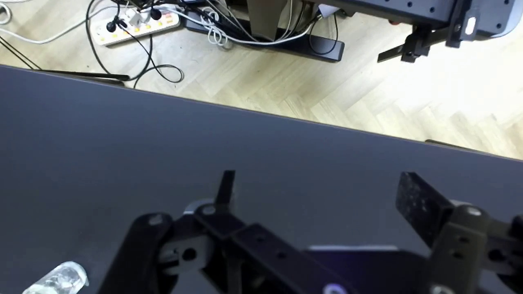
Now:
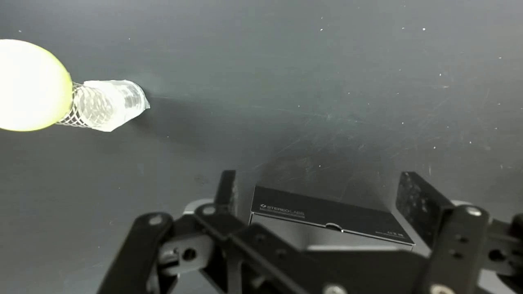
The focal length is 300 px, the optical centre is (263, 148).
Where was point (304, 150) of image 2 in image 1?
out of view
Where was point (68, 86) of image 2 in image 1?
out of view
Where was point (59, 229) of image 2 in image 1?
out of view
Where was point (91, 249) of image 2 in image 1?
out of view
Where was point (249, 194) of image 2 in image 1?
out of view
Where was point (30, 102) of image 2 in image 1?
out of view
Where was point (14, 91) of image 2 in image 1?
out of view
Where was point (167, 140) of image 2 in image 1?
out of view
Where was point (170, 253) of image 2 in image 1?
on the gripper
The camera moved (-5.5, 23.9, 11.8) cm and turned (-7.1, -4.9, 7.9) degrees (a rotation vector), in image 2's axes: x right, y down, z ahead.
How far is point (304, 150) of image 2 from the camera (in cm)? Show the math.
In image 1: out of view, so can't triangulate
Estimated depth ≈ 40.7 cm
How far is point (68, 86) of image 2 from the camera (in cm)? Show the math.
In image 1: out of view, so can't triangulate
Estimated depth ≈ 26.1 cm
